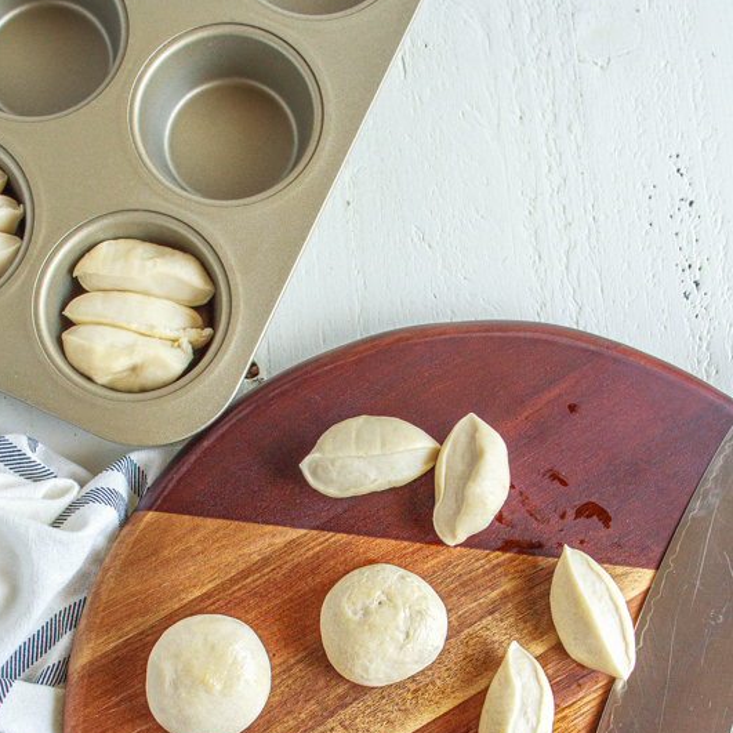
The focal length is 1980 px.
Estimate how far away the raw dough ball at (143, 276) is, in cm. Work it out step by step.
Endpoints: (76, 265), (214, 285)
Actual size ≈ 5.1 cm
Apparent size = √((214 - 76)² + (285 - 265)²) = 139 px
Distance = focal length · actual size / apparent size = 1980 · 5.1 / 139 = 72.6 cm
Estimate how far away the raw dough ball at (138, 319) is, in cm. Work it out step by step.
Endpoints: (69, 302), (213, 330)
Actual size ≈ 5.3 cm
Apparent size = √((213 - 69)² + (330 - 302)²) = 147 px
Distance = focal length · actual size / apparent size = 1980 · 5.3 / 147 = 71.4 cm
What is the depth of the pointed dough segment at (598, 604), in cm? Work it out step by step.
Endpoints: (567, 545), (615, 678)
Actual size ≈ 5.1 cm
Apparent size = √((615 - 567)² + (678 - 545)²) = 141 px
Distance = focal length · actual size / apparent size = 1980 · 5.1 / 141 = 71.6 cm
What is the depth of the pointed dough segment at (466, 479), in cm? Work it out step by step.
Endpoints: (467, 414), (462, 541)
Actual size ≈ 4.6 cm
Apparent size = √((467 - 462)² + (541 - 414)²) = 127 px
Distance = focal length · actual size / apparent size = 1980 · 4.6 / 127 = 71.7 cm
